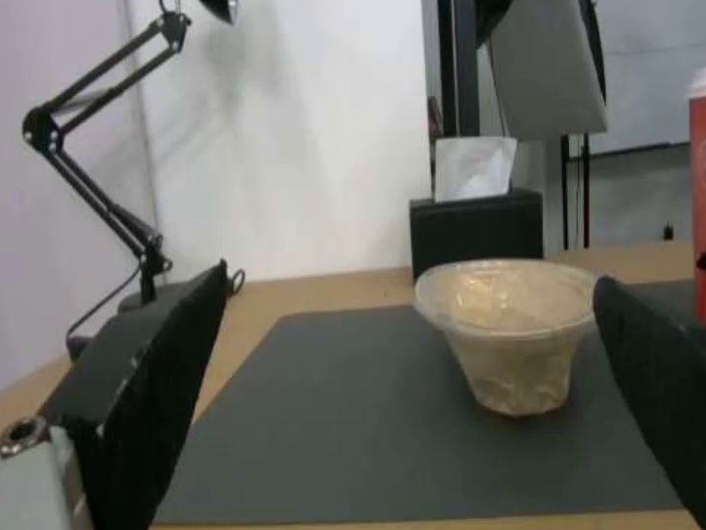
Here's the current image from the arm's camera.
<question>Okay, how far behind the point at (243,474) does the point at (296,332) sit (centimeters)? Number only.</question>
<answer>25.5</answer>
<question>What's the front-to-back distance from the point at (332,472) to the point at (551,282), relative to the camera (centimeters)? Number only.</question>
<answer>9.2</answer>
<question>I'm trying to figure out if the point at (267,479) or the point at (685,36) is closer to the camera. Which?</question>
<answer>point at (267,479)</answer>
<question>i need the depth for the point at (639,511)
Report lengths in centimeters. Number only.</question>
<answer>25.4</answer>
